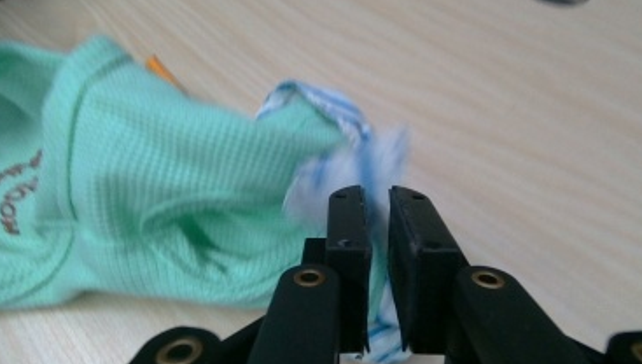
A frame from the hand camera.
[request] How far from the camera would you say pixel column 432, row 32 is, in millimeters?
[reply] 253 mm or so.
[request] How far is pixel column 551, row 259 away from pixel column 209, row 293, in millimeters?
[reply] ~153 mm
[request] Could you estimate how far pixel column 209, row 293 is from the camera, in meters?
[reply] Depth: 0.155 m.
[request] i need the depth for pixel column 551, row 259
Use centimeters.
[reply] Around 16.9 cm.
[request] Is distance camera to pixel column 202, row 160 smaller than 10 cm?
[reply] No.
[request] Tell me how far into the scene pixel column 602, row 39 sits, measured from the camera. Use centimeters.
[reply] It's roughly 24.1 cm from the lens.
